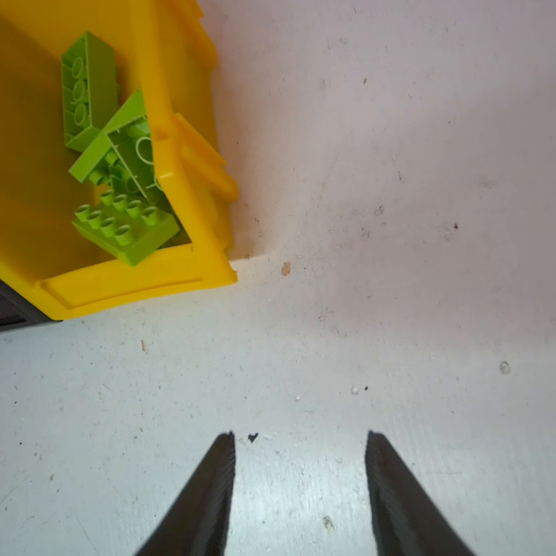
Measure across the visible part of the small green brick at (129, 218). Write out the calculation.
True size ≈ 3.2 cm
Edges: (108, 251), (142, 199)
Size in the image = √((142 - 108)² + (251 - 199)²) = 62 px
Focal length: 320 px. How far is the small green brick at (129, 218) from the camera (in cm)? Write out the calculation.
Distance from the camera = focal length × true size / size in the image = 320 × 3.2 / 62 = 16.5 cm
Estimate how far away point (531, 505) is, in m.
0.16
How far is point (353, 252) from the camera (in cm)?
18.7
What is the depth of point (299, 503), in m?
0.18
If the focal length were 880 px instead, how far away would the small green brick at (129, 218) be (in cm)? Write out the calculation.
Distance from the camera = focal length × true size / size in the image = 880 × 3.2 / 62 = 45.4 cm
